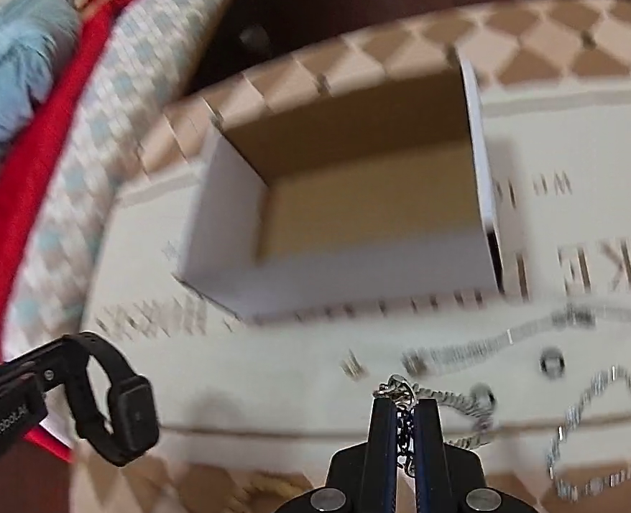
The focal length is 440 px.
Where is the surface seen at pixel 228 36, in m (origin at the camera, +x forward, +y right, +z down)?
(1.536, -0.366, -0.839)

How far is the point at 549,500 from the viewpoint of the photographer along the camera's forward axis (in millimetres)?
174

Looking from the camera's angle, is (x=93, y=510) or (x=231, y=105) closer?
(x=93, y=510)

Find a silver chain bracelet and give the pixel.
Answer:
(450, 403)

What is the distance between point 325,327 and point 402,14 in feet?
3.87

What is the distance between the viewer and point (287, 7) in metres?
1.46

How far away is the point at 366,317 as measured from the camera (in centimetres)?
26.7

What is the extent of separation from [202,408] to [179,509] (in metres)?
0.08

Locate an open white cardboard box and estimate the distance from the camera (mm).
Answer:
(364, 198), 307 mm

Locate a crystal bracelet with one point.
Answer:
(616, 435)

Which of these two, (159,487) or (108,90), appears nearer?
(159,487)

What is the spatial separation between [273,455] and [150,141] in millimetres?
390

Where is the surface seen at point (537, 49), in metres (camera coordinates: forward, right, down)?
(0.306, 0.174, -0.178)

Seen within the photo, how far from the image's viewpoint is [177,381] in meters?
0.31

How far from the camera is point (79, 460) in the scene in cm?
33.2

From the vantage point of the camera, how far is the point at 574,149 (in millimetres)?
254

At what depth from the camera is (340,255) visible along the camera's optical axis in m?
0.23

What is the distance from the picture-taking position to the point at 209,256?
0.934 ft

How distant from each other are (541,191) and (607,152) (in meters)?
0.06

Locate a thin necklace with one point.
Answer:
(579, 319)

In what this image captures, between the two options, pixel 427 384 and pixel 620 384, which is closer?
pixel 620 384
